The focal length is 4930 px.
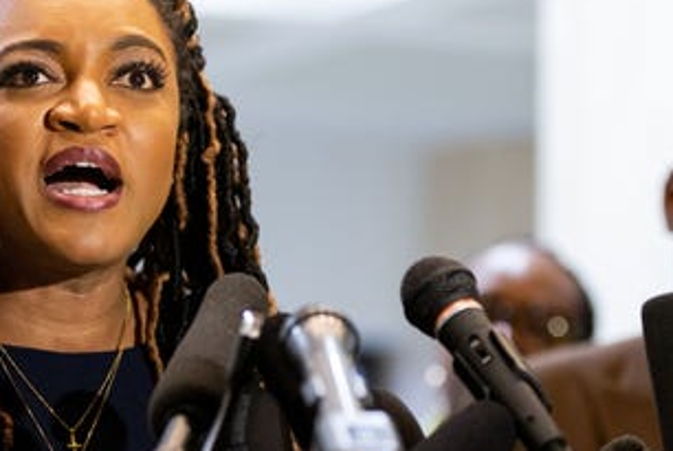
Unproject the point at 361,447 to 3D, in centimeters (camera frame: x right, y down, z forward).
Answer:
(2, 16, 355)

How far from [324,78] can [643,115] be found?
15689 millimetres

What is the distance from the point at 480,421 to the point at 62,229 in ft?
3.72

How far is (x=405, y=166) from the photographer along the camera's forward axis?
32.1m

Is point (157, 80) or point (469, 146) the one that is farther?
point (469, 146)

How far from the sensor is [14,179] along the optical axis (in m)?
5.20

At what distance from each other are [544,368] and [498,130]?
22873 mm

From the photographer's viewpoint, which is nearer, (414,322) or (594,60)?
(414,322)

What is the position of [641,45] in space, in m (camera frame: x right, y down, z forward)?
(0.76, -0.45, 12.39)

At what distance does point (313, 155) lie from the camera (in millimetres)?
31613

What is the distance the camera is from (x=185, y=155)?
18.9 ft

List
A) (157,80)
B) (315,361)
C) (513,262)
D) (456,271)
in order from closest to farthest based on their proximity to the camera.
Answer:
1. (315,361)
2. (456,271)
3. (157,80)
4. (513,262)

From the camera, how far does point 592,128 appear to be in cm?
1256

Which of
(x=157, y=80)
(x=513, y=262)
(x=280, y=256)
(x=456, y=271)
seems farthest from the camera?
(x=280, y=256)

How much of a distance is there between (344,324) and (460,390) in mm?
5842

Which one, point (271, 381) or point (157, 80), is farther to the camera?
point (157, 80)

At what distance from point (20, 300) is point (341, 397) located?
1837mm

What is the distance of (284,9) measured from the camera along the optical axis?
2408 centimetres

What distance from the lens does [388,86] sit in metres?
28.2

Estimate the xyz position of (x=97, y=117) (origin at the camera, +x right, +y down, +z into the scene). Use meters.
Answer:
(-0.25, -0.11, 5.14)

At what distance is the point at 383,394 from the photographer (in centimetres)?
501

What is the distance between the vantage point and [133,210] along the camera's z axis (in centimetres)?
525

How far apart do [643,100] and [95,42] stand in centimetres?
714
